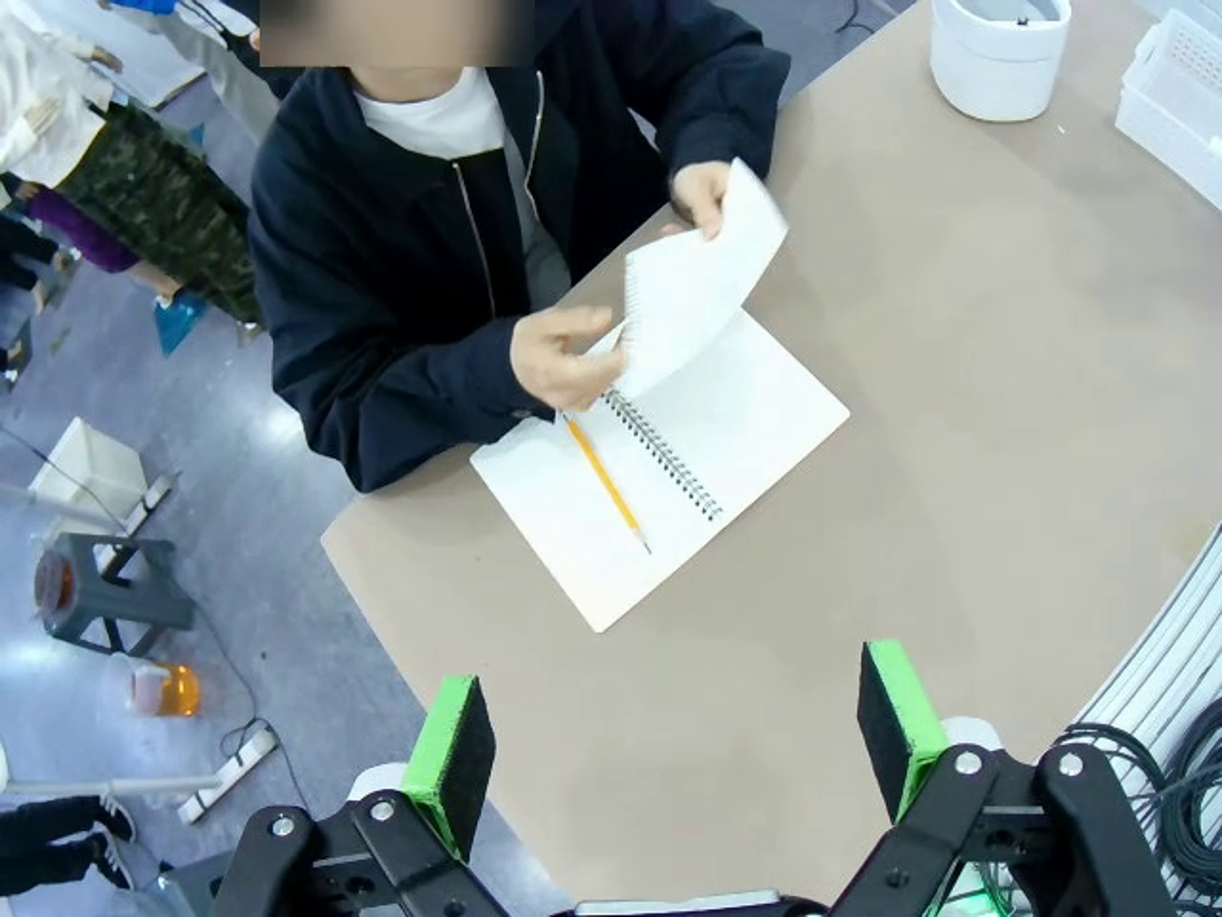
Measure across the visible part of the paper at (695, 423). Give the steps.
Actual span ≈ 28.2 cm
Endpoints: (533, 546), (790, 353)
Apparent span = sqrt((790 - 533)^2 + (546 - 353)^2) = 321 px
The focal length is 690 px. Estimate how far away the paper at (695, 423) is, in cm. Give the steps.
Depth = focal length * actual span / apparent span = 690 * 28.2 / 321 = 60.6 cm
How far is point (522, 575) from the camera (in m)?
0.603
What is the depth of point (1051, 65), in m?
0.499
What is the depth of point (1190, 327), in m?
0.473
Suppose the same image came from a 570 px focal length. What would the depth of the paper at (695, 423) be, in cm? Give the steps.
Depth = focal length * actual span / apparent span = 570 * 28.2 / 321 = 50.1 cm
